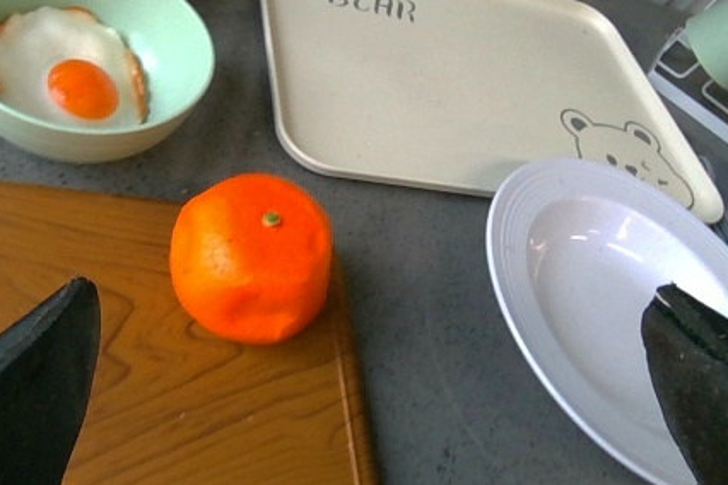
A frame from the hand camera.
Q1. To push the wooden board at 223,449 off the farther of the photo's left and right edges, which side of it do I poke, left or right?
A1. Left

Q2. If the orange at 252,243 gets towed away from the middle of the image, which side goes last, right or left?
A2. Right

